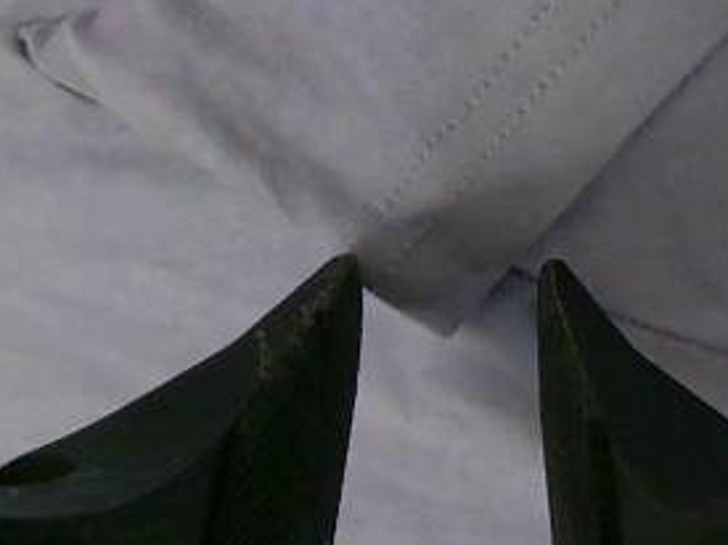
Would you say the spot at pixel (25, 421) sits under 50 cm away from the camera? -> yep
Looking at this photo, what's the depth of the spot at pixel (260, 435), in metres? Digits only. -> 0.095
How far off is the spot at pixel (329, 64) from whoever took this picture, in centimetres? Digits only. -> 15.4
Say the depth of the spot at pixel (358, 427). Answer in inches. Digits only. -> 7.3
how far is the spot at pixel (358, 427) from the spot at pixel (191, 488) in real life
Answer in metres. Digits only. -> 0.110
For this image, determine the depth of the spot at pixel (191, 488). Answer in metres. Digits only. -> 0.077
